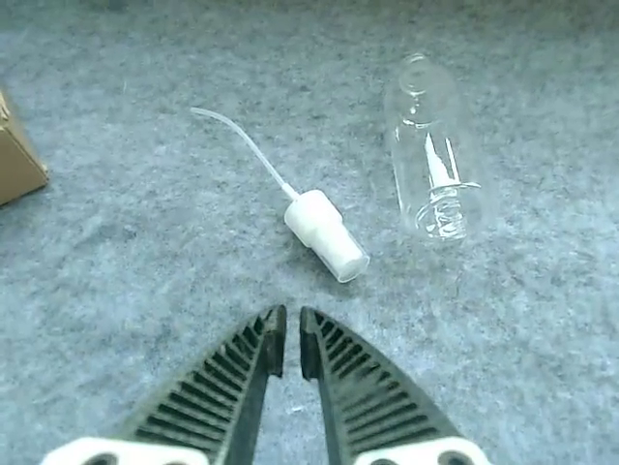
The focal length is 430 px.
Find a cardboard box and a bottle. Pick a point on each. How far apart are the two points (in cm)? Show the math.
Cardboard box: pixel (22, 171), depth ≈ 22.0 cm
Bottle: pixel (441, 186), depth ≈ 22.7 cm
Difference in the image plane ≈ 21.3 cm
Depth difference = 22.7 - 22.0 = 0.7 cm
Total distance = √(difference in the image plane² + depth difference²) = √(21.3² + 0.7²) = 21.3 cm
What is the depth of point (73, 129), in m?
0.26
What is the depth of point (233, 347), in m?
0.11
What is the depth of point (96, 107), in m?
0.27
